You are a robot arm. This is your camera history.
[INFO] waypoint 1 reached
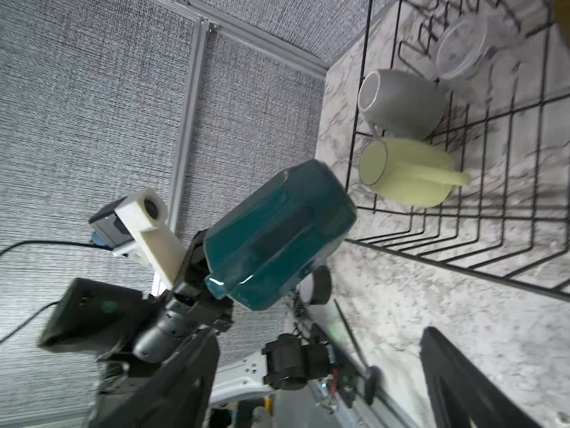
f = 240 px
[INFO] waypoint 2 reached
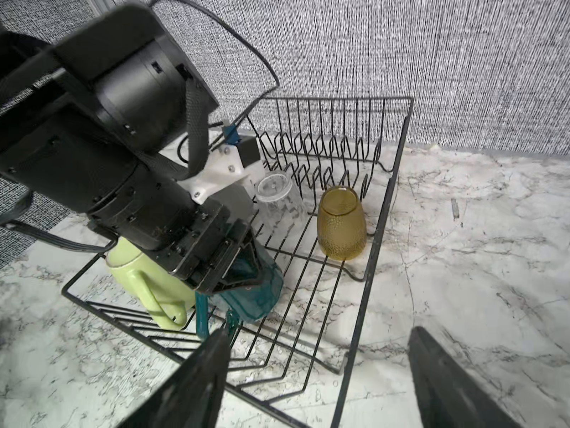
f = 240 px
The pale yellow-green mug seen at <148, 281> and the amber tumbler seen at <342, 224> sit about 23.6 cm from each other.
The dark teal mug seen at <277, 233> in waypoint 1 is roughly 7.0 cm across.
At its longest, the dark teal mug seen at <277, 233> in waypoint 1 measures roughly 11.6 cm.
